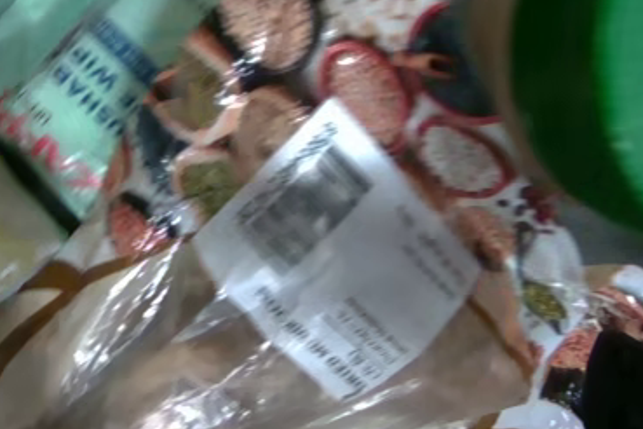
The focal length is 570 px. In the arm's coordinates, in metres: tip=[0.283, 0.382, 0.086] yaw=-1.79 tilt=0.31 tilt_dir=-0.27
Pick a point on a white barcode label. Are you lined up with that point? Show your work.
White barcode label: pixel (342, 264)
Where the gripper would land: (251, 326)
Error right in the image ≈ 0.018 m
Error up in the image ≈ 0.013 m
Image right, in the arm's axes = (cos(yaw), sin(yaw)) = (cos(-1.79), sin(-1.79)) = (-0.217, -0.976)
Image up, in the arm's axes = (-sin(yaw), cos(yaw)) = (0.976, -0.217)
Move = error right × image right + error up × image up = 0.018 × (-0.217, -0.976) + 0.013 × (0.976, -0.217) = (0.009, -0.020) m
Goal = tip + move = (0.283, 0.382) + (0.009, -0.020) = (0.292, 0.362) m
Distance to move = √(0.009² + (-0.020)²) = 0.022 m
Lined up (within 0.02 m)? 0.022 ≥ 0.02, so no
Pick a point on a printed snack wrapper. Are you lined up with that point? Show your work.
Printed snack wrapper: pixel (361, 304)
Where the gripper would land: (251, 326)
Error right in the image ≈ 0.021 m
Error up in the image ≈ 0.005 m
Image right, in the arm's axes = (cos(yaw), sin(yaw)) = (cos(-1.79), sin(-1.79)) = (-0.217, -0.976)
Image up, in the arm's axes = (-sin(yaw), cos(yaw)) = (0.976, -0.217)
Move = error right × image right + error up × image up = 0.021 × (-0.217, -0.976) + 0.005 × (0.976, -0.217) = (0.000, -0.022) m
Goal = tip + move = (0.283, 0.382) + (0.000, -0.022) = (0.283, 0.360) m
Distance to move = √(0.000² + (-0.022)²) = 0.022 m
Lined up (within 0.02 m)? 0.022 ≥ 0.02, so no
